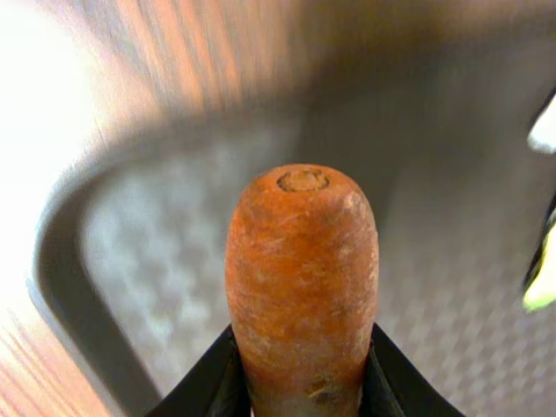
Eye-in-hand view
camera proximity point (x=299, y=396) vs point (x=38, y=357) - Point (x=299, y=396).
camera-to-point (x=153, y=167) distance - 5.6 in.
lens-to-point (x=499, y=50) distance - 6.3 in.
Euclidean distance point (x=499, y=50) to point (x=302, y=225) - 5.9 in.
straight-line distance point (x=153, y=167) to point (x=38, y=357) - 3.7 in.
point (x=172, y=344)-point (x=182, y=67) closer to camera - Point (x=182, y=67).
point (x=302, y=225) camera depth - 2.6 in.
